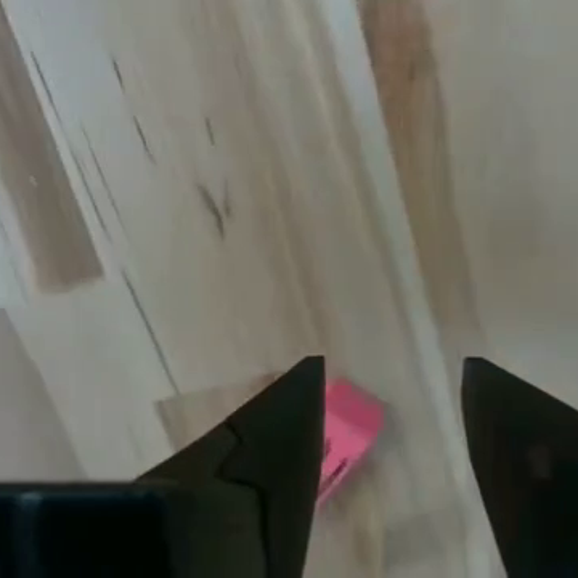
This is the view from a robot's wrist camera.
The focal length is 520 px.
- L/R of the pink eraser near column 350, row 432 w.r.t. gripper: left
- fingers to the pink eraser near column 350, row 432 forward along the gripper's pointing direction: 3.6 centimeters
